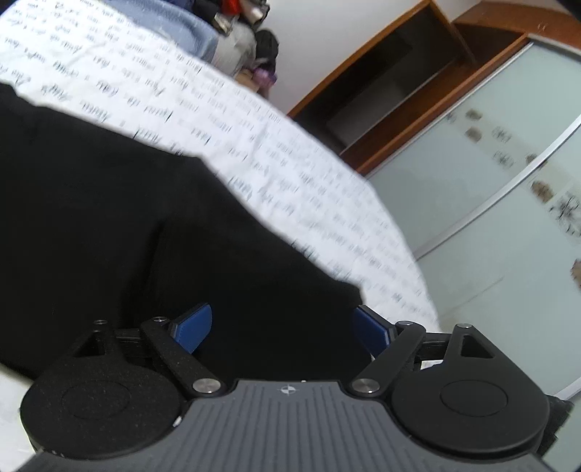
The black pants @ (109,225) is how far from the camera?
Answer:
About 17.4 cm.
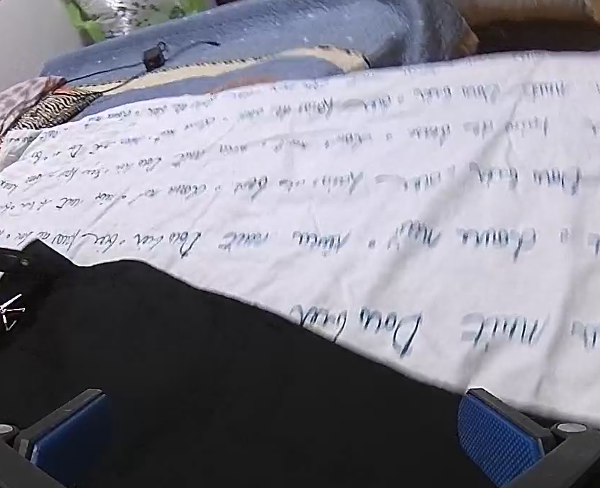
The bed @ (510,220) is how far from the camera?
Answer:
About 31.1 cm.
